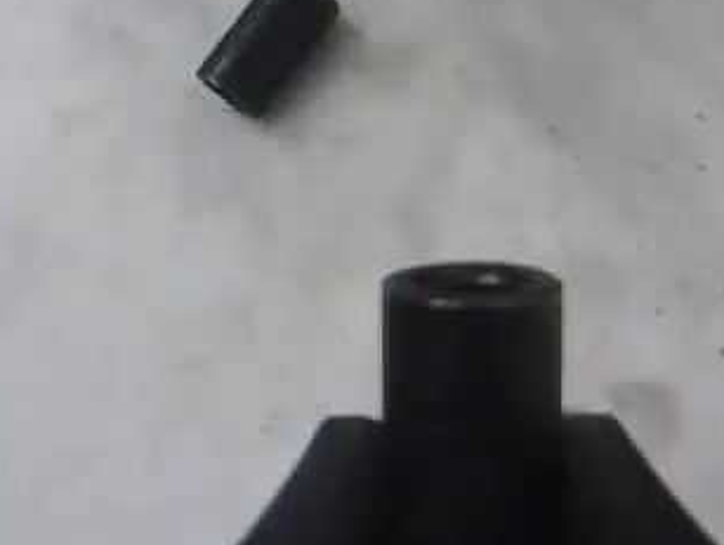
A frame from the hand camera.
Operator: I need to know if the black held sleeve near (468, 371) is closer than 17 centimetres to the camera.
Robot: yes
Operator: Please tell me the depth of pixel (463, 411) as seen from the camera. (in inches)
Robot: Approximately 4.3 inches.
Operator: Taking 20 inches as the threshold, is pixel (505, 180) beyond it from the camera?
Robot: no
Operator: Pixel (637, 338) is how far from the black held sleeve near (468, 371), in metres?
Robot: Somewhere around 0.143 metres.
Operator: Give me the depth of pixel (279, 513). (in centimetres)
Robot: I'd estimate 9.8 centimetres.
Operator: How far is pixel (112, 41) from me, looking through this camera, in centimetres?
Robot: The depth is 29.6 centimetres.
